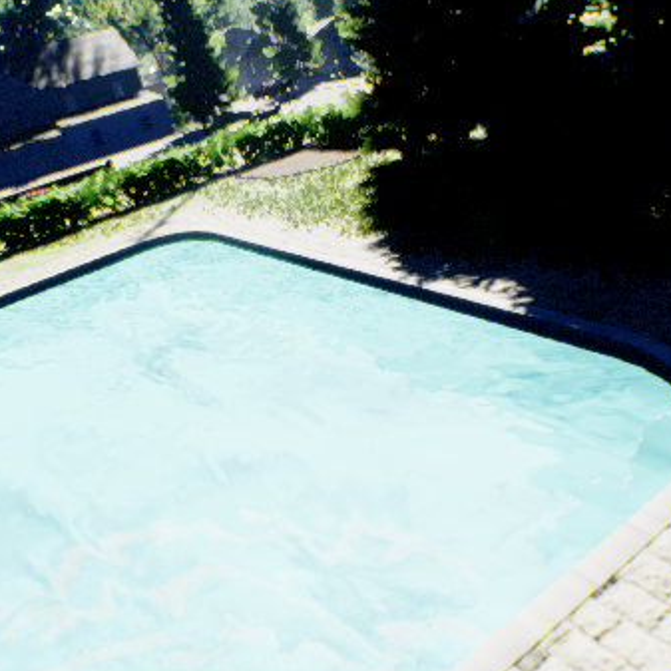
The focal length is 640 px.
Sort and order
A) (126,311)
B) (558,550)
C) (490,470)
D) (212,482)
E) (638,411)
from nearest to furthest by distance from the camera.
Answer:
(558,550) → (638,411) → (490,470) → (212,482) → (126,311)

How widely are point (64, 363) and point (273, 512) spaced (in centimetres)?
1388

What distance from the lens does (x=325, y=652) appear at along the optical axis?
770 centimetres

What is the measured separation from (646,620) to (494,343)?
6.88 m

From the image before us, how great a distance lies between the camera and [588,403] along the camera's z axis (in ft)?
36.4

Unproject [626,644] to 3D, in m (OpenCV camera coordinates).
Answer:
(2.42, 2.59, 5.72)

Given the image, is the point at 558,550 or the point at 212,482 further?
the point at 212,482

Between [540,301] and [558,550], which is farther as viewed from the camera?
[540,301]

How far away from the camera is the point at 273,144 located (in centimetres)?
3320

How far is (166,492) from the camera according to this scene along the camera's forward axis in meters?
13.0

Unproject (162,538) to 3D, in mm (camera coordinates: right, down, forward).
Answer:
(-3223, 3718, 11636)

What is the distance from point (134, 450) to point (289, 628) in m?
7.62

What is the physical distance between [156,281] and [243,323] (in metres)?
4.75

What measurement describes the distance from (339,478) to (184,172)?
75.2ft

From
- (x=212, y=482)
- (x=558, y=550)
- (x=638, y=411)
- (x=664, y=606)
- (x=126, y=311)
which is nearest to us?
(x=664, y=606)

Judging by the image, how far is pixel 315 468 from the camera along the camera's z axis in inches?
492

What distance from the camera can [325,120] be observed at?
32.0 meters

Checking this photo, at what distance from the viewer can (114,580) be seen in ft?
35.7

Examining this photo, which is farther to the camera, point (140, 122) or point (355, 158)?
point (140, 122)

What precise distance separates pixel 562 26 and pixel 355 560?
57.2ft

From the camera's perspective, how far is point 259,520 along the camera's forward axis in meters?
11.4

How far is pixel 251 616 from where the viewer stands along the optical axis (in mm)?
8985

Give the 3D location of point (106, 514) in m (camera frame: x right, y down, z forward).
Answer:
(-4.70, 3.64, 12.78)
